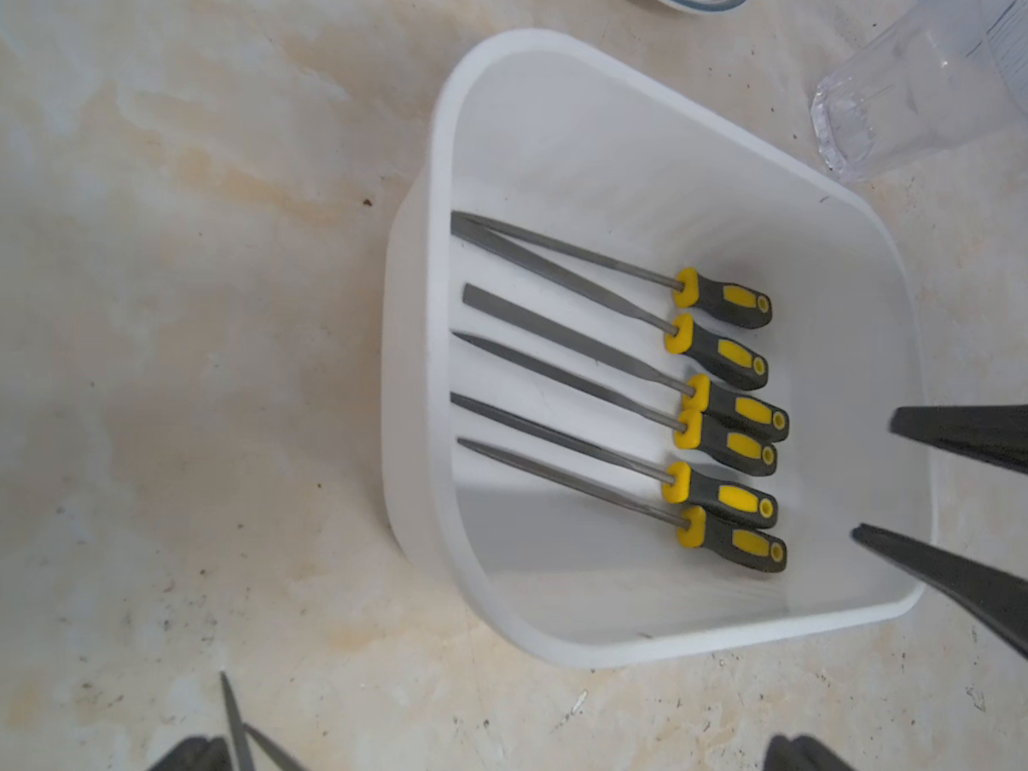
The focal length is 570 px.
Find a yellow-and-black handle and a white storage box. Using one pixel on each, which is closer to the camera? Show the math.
Yellow-and-black handle: pixel (737, 304), depth ≈ 26.7 cm
White storage box: pixel (566, 147), depth ≈ 19.8 cm
Comparison: 19.8 < 26.7
Closer: white storage box
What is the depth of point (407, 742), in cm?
18.2
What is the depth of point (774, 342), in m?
0.292
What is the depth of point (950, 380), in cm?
42.9
